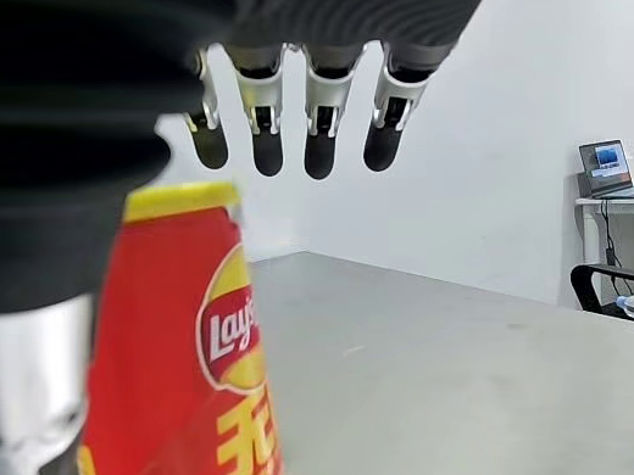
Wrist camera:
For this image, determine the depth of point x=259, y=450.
about 13.7 centimetres
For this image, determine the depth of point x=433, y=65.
about 12.3 centimetres
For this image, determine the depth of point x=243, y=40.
about 8.0 centimetres
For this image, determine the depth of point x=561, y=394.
about 27.3 centimetres
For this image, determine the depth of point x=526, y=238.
about 120.4 centimetres
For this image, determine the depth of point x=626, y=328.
about 36.0 centimetres
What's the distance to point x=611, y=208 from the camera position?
about 123.0 centimetres
